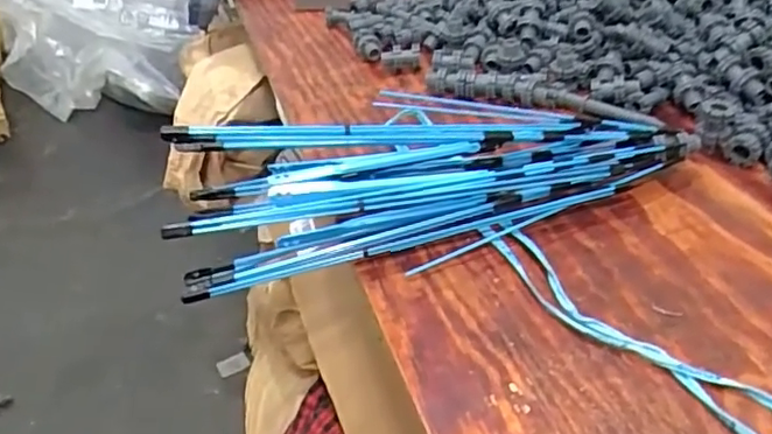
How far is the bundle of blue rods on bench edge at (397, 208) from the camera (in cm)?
45.4
